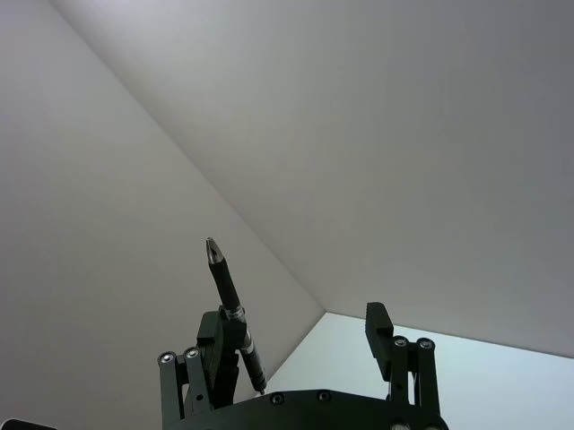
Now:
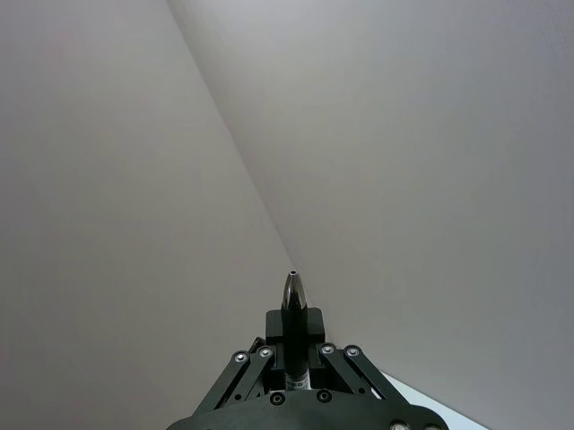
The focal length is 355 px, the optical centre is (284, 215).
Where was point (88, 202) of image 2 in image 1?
[66, 245]
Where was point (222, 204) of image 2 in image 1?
[190, 214]
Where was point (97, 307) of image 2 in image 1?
[101, 336]
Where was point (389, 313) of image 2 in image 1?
[353, 265]
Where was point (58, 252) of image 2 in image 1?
[52, 296]
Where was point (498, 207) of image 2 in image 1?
[385, 150]
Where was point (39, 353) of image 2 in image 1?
[60, 390]
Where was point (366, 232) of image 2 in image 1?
[311, 201]
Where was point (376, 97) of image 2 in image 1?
[274, 87]
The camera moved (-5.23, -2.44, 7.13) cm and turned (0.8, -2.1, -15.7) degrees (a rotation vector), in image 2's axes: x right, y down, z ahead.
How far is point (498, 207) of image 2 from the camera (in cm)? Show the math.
Same point in image 1: (385, 150)
Lens distortion: small
Without the rotation = (385, 150) rotated by (-0.8, 2.1, 15.7) degrees = (412, 186)
Parallax in x = 412 - 498 = -86 px
Pixels from centre = 412 - 284 = 128 px
Depth = (focal length * move right - pixels from centre * move ahead) / parallax = (355 * (-5.23) - 128 * 7.13) / (-86) = (-1856.65 - 912.64) / (-86) = -2769.29 / (-86) = 32.2 cm
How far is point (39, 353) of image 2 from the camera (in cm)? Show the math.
Same point in image 1: (60, 390)
Lens distortion: small
Without the rotation = (60, 390) rotated by (-0.8, 2.1, 15.7) degrees = (38, 327)
Parallax in y = 327 - 353 = -26 px
Pixels from centre = 327 - 215 = 112 px
Depth = (focal length * move down - pixels from centre * move ahead) / parallax = (355 * (-2.44) - 112 * 7.13) / (-26) = (-866.2 - 798.56) / (-26) = -1664.76 / (-26) = 64.0 cm
